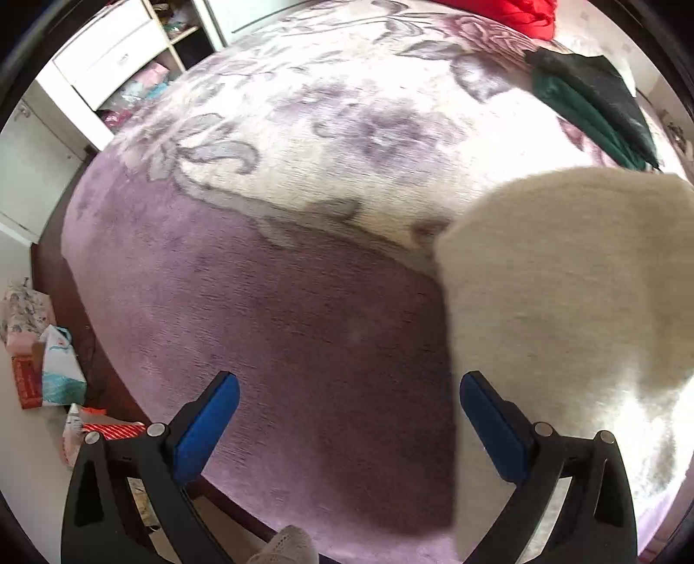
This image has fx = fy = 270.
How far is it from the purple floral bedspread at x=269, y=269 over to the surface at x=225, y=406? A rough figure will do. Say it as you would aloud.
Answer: fifteen centimetres
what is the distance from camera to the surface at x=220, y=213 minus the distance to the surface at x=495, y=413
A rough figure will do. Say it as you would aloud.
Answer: seventeen centimetres
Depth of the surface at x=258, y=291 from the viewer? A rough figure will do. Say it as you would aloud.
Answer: twenty-three centimetres
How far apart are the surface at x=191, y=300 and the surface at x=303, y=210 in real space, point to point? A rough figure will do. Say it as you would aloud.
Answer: fourteen centimetres
